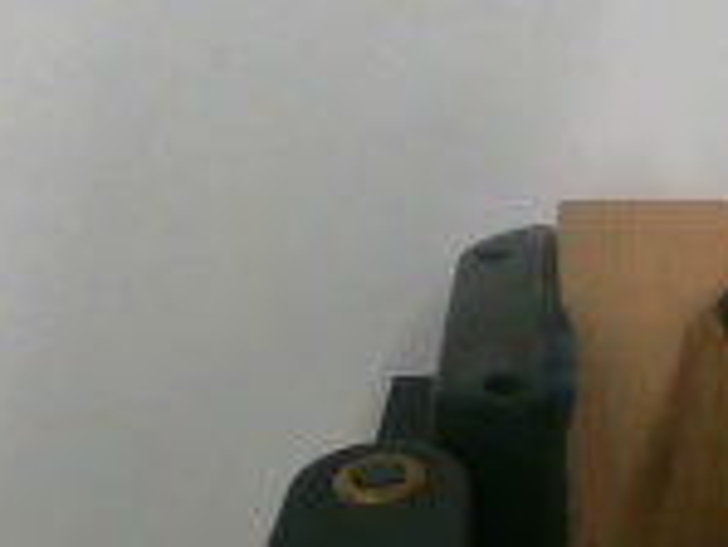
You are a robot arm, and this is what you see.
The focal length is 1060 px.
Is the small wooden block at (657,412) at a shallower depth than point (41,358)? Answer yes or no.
Yes.
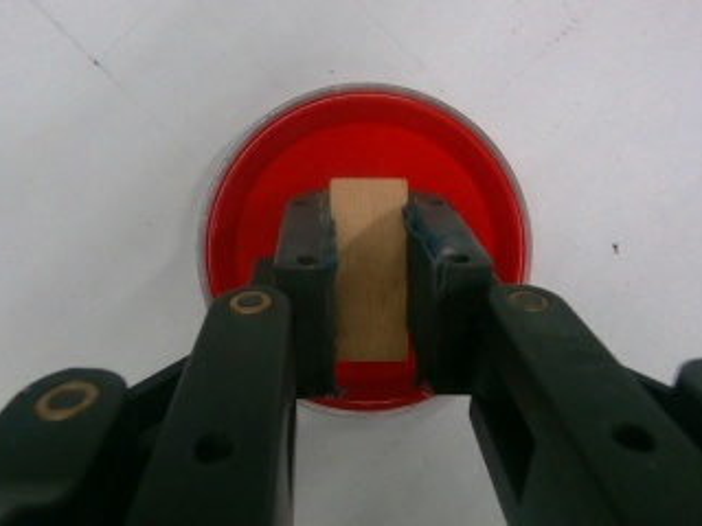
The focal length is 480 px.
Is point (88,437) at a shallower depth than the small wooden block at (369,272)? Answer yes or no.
Yes.
